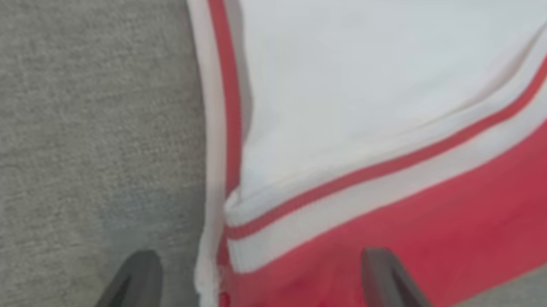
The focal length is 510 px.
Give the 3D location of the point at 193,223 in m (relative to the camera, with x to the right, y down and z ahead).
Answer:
(-0.018, 0.016, 0.114)

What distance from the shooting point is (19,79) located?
0.10 m

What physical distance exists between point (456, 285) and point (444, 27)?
0.214ft

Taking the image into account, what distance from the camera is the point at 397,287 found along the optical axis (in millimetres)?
86

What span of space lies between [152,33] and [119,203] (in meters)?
0.04

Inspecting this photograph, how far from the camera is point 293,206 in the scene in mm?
110

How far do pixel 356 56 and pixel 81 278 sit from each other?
7.7 cm

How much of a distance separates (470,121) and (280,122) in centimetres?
4.5

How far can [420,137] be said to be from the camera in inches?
4.61

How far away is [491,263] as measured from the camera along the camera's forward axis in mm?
132

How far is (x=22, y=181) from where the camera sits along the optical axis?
0.10 m

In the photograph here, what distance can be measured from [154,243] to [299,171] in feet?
0.12

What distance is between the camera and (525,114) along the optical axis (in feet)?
0.40

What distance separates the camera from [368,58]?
4.54 inches

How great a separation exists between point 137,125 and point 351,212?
51 millimetres

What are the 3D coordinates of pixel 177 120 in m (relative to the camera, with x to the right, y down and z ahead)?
(-0.021, -0.007, 0.113)

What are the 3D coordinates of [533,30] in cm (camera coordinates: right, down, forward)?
(6.3, -3.0, 12.5)

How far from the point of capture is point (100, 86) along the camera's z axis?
0.11 metres
